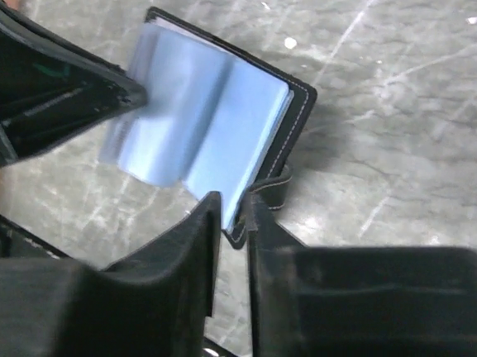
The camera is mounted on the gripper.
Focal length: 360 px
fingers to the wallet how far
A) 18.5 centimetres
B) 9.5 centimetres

B)

